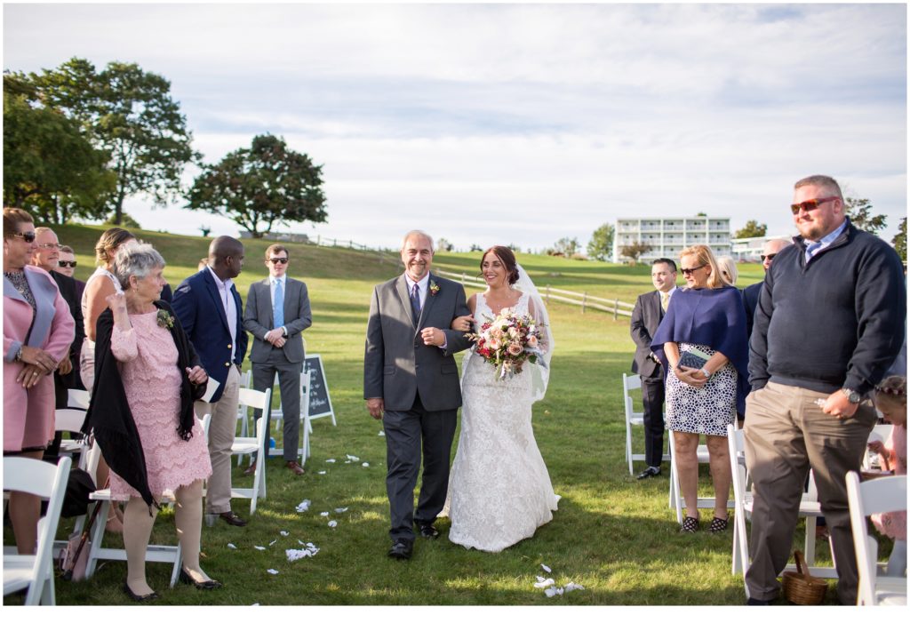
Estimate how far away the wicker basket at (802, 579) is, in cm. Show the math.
Opposite edges: (797, 550), (797, 605)
Physical size: about 33.4 cm
Size in pixels = 605 - 550 = 55 px
Focal length: about 750 px
Distance from the camera = focal length * physical size / size in pixels = 750 * 33.4 / 55 = 455.5 cm
